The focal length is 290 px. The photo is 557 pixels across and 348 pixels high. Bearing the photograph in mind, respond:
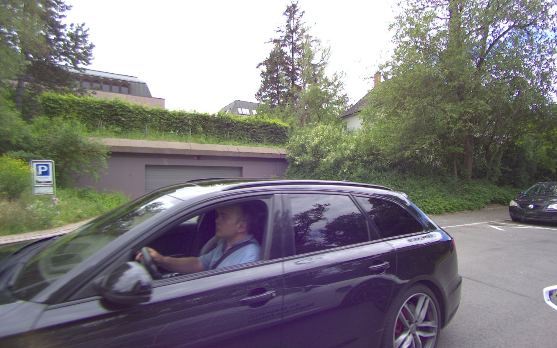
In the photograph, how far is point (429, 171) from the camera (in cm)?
1360

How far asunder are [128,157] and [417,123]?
14.5 metres

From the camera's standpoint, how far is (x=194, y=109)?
58.6 feet

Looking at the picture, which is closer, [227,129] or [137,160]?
[137,160]

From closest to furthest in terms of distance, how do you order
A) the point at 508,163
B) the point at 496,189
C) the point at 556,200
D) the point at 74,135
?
the point at 556,200 < the point at 74,135 < the point at 496,189 < the point at 508,163

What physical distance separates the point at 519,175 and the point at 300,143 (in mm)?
12119

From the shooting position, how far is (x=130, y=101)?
16.0 meters

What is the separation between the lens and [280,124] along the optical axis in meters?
20.9

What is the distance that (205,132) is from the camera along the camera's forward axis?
60.2 ft

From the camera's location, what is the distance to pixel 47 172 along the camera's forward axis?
826cm

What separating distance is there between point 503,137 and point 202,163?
1745cm

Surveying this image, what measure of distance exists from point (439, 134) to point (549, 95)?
6.30m

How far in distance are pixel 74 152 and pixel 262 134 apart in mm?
11727

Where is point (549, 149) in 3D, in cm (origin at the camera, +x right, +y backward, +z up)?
(1524, -1616, 144)

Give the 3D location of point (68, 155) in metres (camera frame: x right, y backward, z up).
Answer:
(-8.18, -11.04, 0.76)

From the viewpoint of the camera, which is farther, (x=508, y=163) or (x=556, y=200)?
(x=508, y=163)

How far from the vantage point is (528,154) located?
15576mm

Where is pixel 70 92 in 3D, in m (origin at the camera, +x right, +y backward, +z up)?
(-13.31, -18.04, 5.08)

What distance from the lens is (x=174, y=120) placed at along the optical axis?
56.5 feet

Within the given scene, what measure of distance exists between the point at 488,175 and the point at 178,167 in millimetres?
16687

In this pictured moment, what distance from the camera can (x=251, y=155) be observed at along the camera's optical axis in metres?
18.4

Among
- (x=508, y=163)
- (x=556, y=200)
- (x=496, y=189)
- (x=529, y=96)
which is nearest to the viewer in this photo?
(x=556, y=200)
